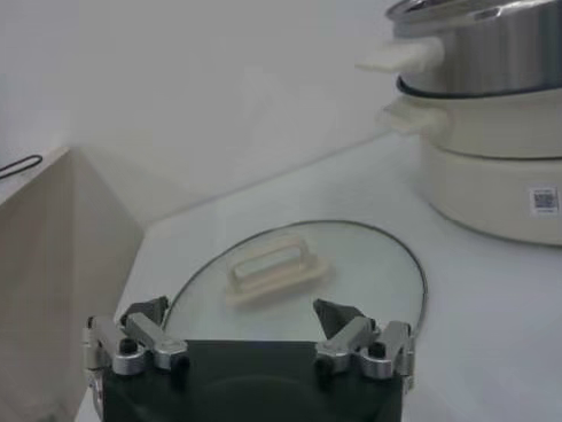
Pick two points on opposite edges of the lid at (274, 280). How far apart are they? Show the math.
Actual size ≈ 27.3 cm
Edges: (189, 280), (424, 280)
Size in the image = 424 - 189 = 235 px
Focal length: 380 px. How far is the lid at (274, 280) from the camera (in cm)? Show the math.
Distance = focal length * actual size / size in the image = 380 * 27.3 / 235 = 44.1 cm
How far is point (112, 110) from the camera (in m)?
0.639
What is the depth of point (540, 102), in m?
0.265
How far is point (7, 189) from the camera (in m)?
0.479
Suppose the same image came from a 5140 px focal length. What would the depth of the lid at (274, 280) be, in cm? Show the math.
Distance = focal length * actual size / size in the image = 5140 * 27.3 / 235 = 597.1 cm
